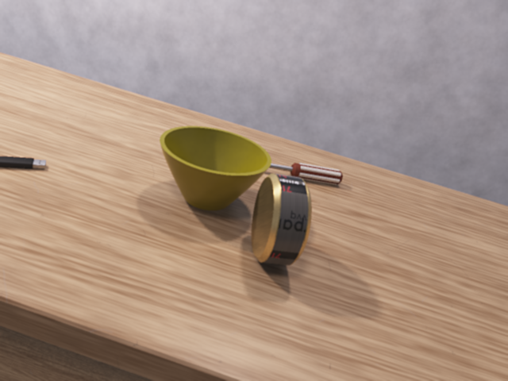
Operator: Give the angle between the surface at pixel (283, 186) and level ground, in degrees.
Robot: approximately 14 deg
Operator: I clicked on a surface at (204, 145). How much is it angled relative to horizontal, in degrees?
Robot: approximately 63 deg
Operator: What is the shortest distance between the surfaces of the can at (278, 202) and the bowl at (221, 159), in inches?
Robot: approximately 0.5in
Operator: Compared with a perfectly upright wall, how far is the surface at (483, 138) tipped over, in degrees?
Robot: approximately 0 deg
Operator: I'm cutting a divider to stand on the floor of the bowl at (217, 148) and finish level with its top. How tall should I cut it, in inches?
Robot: approximately 2.4in
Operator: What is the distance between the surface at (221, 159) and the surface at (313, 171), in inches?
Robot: approximately 5.9in
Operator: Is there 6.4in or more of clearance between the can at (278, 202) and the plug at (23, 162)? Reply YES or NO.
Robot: YES
